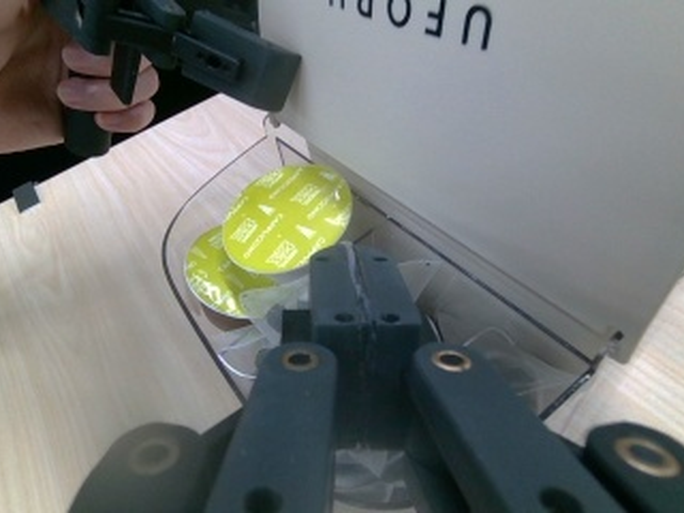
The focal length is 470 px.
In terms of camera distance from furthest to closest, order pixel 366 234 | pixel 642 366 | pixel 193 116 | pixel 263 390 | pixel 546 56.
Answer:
pixel 193 116 > pixel 642 366 > pixel 366 234 > pixel 546 56 > pixel 263 390

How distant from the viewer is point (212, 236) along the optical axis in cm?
20.2

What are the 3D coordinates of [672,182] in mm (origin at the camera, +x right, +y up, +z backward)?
(59, 13, -88)

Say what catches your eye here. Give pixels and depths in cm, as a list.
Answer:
- yellow-green capsules [287, 227]: 17.2 cm

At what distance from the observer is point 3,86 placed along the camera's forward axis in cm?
20.4

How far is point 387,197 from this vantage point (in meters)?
0.161

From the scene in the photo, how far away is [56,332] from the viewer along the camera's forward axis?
0.996 feet

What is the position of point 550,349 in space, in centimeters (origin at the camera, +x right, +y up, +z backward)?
(5.6, -2.5, -12.9)

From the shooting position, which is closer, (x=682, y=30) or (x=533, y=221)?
(x=682, y=30)

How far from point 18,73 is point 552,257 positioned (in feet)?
0.781

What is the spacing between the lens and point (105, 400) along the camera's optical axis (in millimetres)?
264

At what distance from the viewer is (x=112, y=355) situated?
0.935 feet

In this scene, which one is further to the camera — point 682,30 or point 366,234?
point 366,234

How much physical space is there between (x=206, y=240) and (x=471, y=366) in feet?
0.498

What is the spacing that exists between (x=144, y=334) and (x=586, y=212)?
26.8 cm

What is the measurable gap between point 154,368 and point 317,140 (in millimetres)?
180

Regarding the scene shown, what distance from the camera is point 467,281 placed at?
147 millimetres

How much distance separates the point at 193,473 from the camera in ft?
0.177
